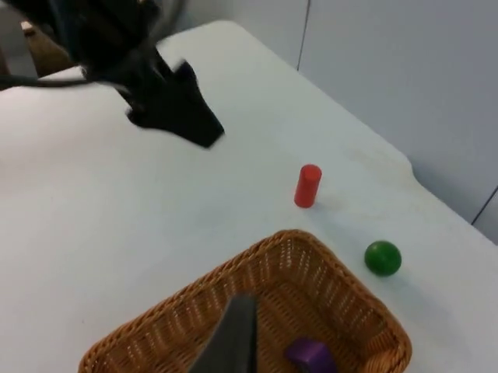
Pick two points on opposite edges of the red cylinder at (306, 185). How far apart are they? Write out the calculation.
Physical span ≈ 2.9 cm
Opposite edges: (297, 183), (317, 188)
Span in pixels = √((317 − 297)² + (188 − 183)²) = 21 px
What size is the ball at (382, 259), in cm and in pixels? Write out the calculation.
Physical span ≈ 4.4 cm
Opposite edges: (382, 241), (382, 276)
Span in pixels = 276 − 241 = 35 px
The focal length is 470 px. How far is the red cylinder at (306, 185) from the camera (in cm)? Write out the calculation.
Distance from the camera = focal length × physical span ÷ span in pixels = 470 × 2.9 ÷ 21 = 64.9 cm
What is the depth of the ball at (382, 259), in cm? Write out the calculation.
Distance from the camera = focal length × physical span ÷ span in pixels = 470 × 4.4 ÷ 35 = 59.1 cm
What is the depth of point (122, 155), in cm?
72.3
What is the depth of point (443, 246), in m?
0.660
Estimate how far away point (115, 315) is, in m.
0.552
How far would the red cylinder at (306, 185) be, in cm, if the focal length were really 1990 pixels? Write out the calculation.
Distance from the camera = focal length × physical span ÷ span in pixels = 1990 × 2.9 ÷ 21 = 274.8 cm
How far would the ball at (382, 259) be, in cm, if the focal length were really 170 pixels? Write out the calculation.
Distance from the camera = focal length × physical span ÷ span in pixels = 170 × 4.4 ÷ 35 = 21.4 cm
